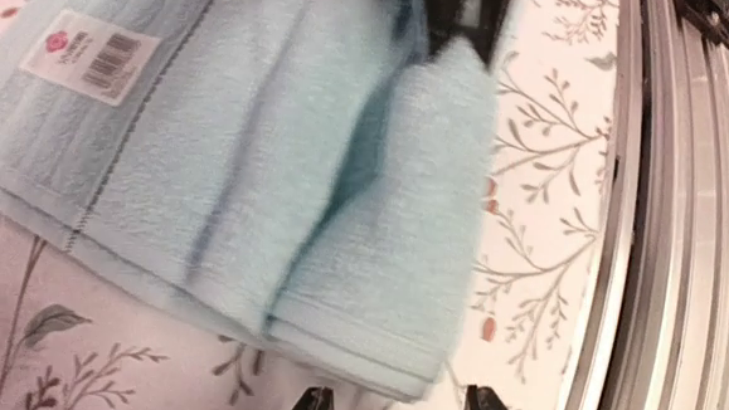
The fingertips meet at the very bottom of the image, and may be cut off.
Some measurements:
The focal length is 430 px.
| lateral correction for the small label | Left |
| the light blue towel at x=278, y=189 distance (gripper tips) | 61 millimetres |
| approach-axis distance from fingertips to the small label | 75 millimetres |
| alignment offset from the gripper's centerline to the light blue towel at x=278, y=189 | 31 millimetres left, 42 millimetres up |
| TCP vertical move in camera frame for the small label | Up |
